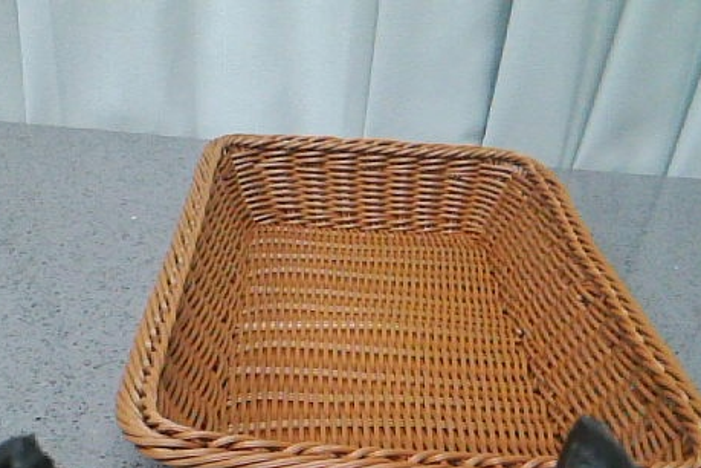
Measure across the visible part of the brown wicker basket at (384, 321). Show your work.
Actual size: about 24.3 cm
Opposite edges: (139, 327), (655, 334)
Size in pixels = sqrt((655 - 139)^2 + (334 - 327)^2) = 516 px
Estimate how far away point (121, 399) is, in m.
0.29
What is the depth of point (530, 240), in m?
0.49
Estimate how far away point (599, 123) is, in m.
0.71
